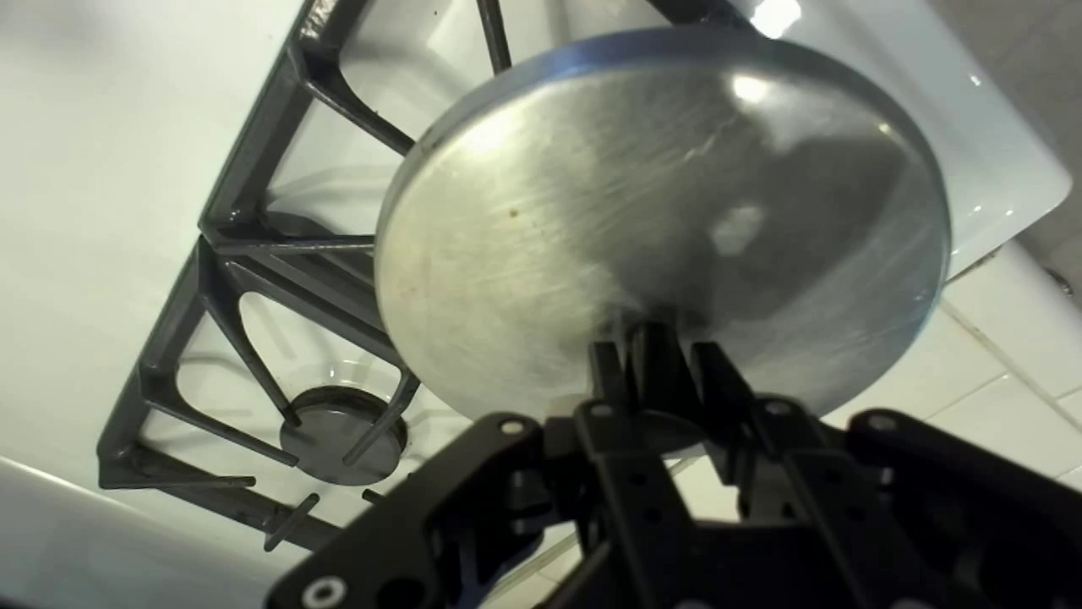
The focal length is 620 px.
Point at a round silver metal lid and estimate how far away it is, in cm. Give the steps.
Position in the image: (678, 178)
Endpoints: (379, 225), (948, 218)
Apparent size = √((948 − 379)² + (225 − 218)²) = 569 px
Physical size ≈ 13.3 cm
Distance = focal length × physical size ÷ apparent size = 620 × 13.3 ÷ 569 = 14.5 cm
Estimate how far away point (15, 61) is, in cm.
27.2
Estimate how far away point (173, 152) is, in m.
0.296
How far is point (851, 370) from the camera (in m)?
0.175
